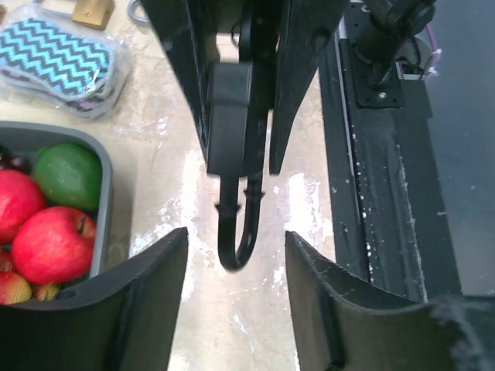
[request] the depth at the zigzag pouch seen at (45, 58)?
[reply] 14.4 inches
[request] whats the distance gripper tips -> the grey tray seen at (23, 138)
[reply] 13.1 inches
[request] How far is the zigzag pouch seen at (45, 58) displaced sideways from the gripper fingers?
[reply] 9.6 inches left
